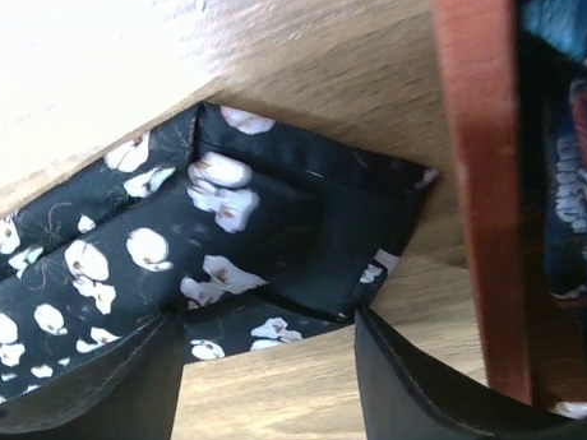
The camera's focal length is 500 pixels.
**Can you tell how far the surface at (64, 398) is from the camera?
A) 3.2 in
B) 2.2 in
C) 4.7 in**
A

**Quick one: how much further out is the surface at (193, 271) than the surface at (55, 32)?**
1.0 in

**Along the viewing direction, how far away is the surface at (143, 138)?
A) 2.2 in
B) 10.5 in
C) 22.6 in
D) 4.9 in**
D

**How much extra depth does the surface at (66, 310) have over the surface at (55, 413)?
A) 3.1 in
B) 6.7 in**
A

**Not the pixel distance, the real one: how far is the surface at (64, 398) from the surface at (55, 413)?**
0.3 in

